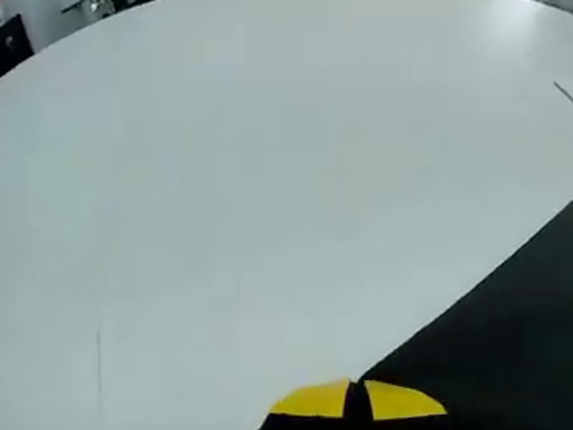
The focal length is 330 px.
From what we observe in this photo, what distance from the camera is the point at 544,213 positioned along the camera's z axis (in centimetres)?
15.8

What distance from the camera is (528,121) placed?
0.22 metres

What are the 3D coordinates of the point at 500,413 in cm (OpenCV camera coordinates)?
(8.4, 8.2, 9.4)

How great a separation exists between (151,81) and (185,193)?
177 mm

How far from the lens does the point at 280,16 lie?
376 mm

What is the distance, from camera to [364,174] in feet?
0.61

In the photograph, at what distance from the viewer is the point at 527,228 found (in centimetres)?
15.2

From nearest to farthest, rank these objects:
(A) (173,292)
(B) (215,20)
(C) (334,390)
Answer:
(C) (334,390) → (A) (173,292) → (B) (215,20)

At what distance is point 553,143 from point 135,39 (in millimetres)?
524

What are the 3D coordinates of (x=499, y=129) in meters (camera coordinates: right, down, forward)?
(0.160, -0.071, 0.209)

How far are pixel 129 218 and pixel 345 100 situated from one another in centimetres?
17.1

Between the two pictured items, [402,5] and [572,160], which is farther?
[402,5]

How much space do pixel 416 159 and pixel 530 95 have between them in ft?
0.61

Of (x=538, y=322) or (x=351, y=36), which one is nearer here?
(x=538, y=322)

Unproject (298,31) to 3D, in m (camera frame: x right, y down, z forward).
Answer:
(0.005, -0.208, 0.331)

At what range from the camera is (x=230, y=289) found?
0.15 m

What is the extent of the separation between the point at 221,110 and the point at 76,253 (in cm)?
14.4

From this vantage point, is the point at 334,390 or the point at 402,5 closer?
the point at 334,390

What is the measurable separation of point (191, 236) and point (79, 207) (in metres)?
0.10

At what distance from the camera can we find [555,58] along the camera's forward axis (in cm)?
32.1

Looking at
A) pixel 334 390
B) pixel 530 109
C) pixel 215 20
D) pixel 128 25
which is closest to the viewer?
pixel 334 390

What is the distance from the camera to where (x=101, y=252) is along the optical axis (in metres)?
0.17

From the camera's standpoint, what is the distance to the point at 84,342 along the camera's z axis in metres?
0.14
